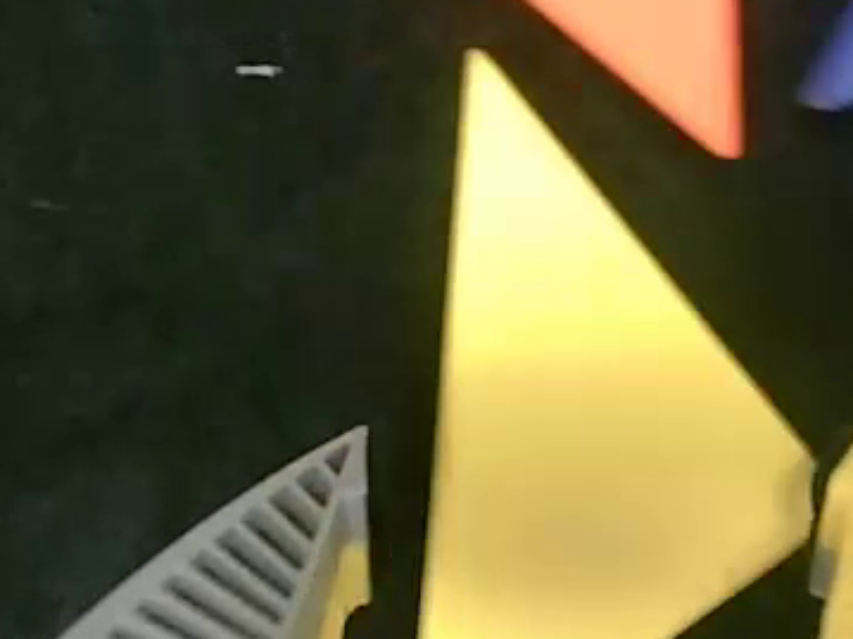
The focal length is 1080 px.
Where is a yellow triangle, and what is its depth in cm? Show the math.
Location: (618, 483)
Edges: (437, 432), (807, 463)
Span in the image = √((807 - 437)² + (463 - 432)²) = 371 px
True span ≈ 4.4 cm
Depth = focal length × true span / span in the image = 1080 × 4.4 / 371 = 12.8 cm
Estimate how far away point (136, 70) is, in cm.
11.4
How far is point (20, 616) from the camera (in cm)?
13.4
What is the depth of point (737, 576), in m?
0.131
